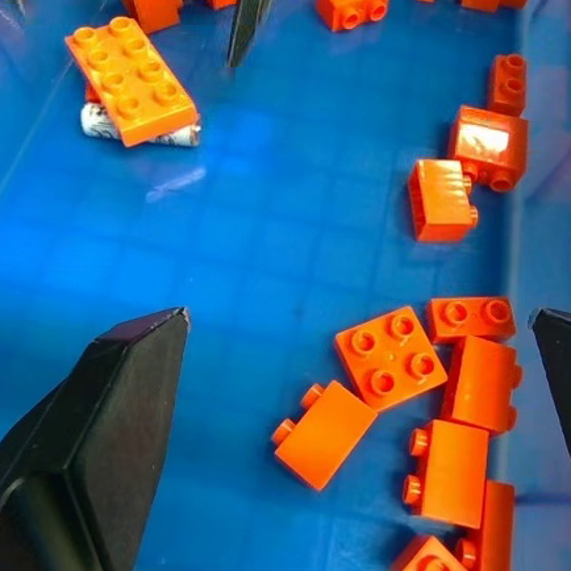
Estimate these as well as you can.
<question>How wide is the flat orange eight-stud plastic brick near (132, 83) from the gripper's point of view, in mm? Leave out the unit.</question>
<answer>29</answer>
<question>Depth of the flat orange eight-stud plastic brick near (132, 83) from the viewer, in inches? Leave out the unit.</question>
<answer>7.7</answer>
